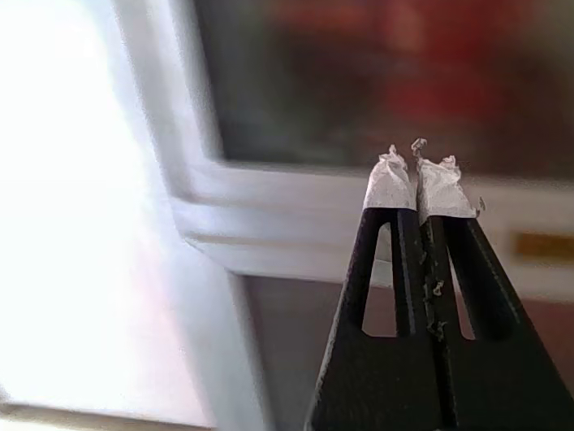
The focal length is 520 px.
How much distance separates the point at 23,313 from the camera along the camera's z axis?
1013 mm

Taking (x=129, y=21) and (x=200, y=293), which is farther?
(x=200, y=293)

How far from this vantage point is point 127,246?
0.83 m

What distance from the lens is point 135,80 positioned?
373mm

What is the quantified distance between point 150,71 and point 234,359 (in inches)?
11.92

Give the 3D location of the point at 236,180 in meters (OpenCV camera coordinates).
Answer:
(-0.037, -0.027, 0.413)

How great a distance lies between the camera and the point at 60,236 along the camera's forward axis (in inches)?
33.51

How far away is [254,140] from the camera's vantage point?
0.39 metres

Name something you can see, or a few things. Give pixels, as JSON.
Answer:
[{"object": "door glass", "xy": [416, 24]}]

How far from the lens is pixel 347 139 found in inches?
14.50

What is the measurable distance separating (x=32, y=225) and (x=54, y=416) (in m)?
0.55

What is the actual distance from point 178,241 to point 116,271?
0.44 meters

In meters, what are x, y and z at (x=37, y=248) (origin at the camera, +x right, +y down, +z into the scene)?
(-0.381, 0.050, 0.882)

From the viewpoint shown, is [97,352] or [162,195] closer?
[162,195]

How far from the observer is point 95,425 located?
1.18m

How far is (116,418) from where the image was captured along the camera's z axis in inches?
46.36

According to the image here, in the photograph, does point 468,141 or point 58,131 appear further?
point 58,131

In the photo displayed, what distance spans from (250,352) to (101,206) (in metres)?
0.37
